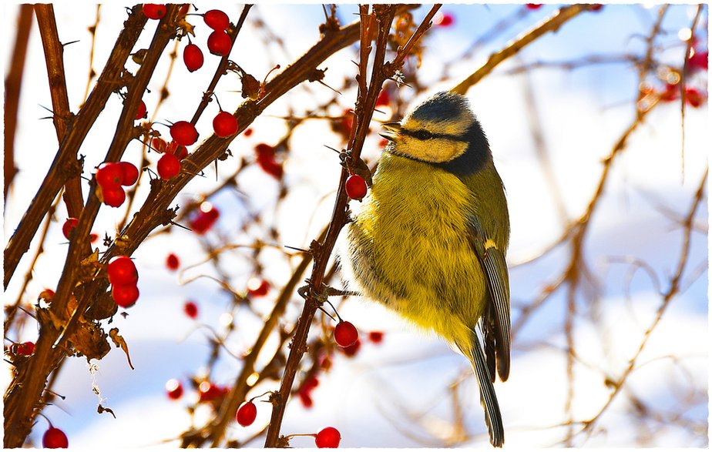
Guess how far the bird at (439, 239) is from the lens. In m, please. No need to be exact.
0.35 m
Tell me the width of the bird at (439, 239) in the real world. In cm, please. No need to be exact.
6 cm
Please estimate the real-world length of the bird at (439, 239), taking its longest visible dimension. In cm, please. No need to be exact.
12 cm
